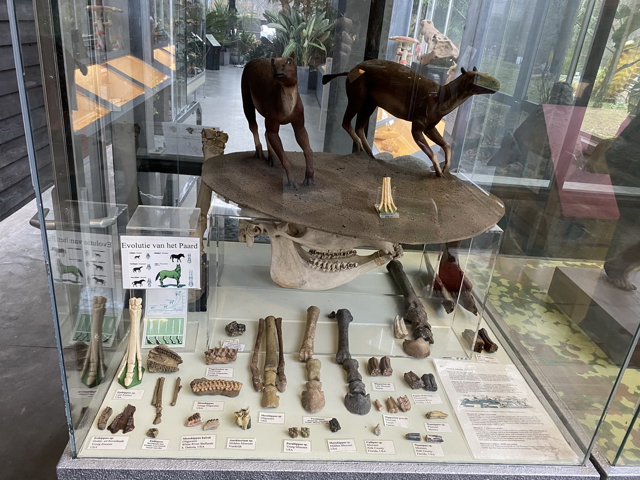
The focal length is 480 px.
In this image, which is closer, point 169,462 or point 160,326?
point 169,462

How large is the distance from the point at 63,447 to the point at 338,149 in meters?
1.39

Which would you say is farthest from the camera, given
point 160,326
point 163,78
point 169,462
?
point 163,78

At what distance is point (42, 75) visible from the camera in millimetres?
1076

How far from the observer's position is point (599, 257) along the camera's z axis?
152 cm

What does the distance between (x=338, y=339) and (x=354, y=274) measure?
24 cm

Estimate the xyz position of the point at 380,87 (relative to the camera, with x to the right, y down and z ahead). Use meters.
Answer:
(0.19, -0.48, 1.51)

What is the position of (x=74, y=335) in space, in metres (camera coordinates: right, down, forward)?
(-0.63, 0.25, 1.22)

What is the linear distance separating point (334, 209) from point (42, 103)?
2.59 ft

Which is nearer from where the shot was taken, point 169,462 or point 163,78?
point 169,462

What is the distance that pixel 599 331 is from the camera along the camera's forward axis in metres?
1.48

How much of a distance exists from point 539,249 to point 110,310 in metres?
1.55

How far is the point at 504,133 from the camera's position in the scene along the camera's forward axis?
1854mm

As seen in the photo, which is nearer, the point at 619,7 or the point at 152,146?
the point at 619,7

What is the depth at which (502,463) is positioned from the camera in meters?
1.26

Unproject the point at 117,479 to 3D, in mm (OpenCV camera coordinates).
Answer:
(-489, 576, 1149)

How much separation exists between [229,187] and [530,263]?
1.21m

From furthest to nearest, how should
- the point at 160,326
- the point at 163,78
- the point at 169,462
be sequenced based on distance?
the point at 163,78 > the point at 160,326 > the point at 169,462

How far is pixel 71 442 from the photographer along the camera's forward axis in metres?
1.14

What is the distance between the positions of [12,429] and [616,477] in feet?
6.17

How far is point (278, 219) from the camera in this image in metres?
1.48

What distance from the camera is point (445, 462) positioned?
1.24 m

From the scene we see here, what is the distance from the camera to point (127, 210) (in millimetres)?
1583
